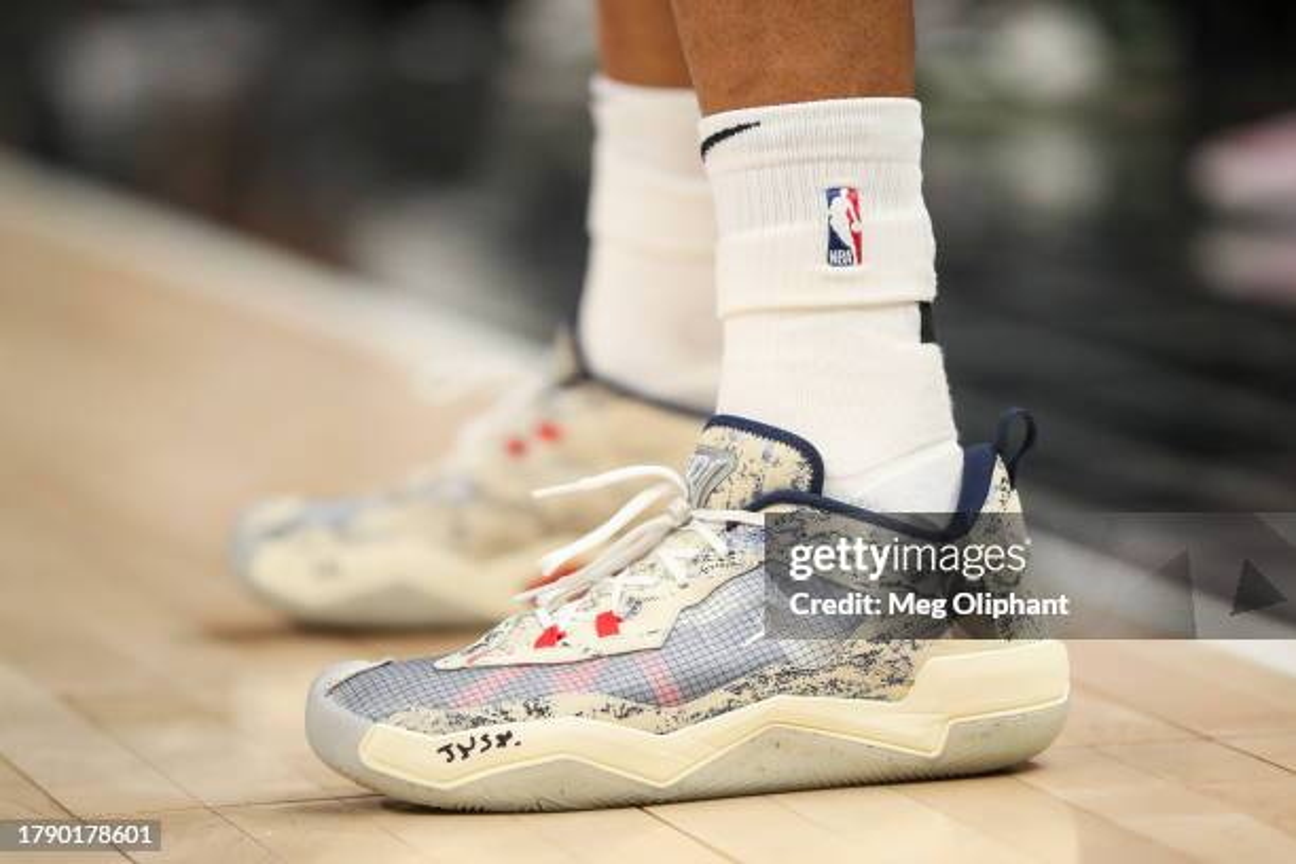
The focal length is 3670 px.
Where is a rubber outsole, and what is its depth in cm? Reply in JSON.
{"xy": [714, 744], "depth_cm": 152.3}
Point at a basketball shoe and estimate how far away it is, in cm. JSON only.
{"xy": [702, 659], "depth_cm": 152.8}
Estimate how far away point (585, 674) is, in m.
1.527
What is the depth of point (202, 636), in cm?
187.6
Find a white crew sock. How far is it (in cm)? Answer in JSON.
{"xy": [835, 295], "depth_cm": 153.6}
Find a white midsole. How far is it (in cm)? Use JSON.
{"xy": [727, 731], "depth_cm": 152.6}
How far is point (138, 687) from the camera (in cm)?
175.8
